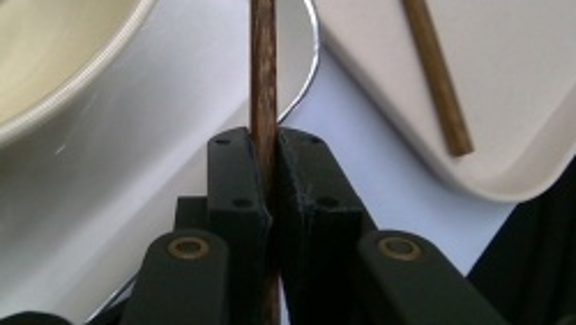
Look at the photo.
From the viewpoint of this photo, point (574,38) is 0.229 meters away.
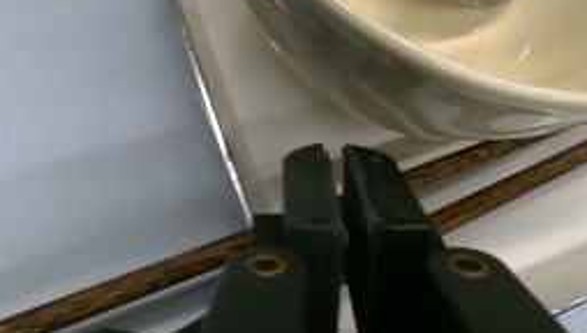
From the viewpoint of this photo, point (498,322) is 0.059 meters away.
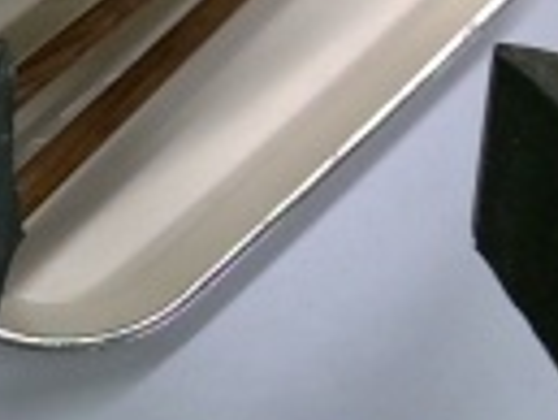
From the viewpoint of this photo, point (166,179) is 0.162 meters away.
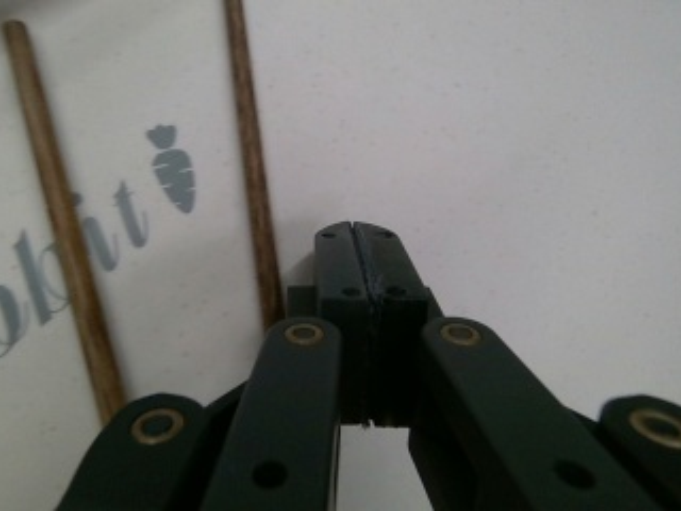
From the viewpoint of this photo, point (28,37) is 0.091 meters away.
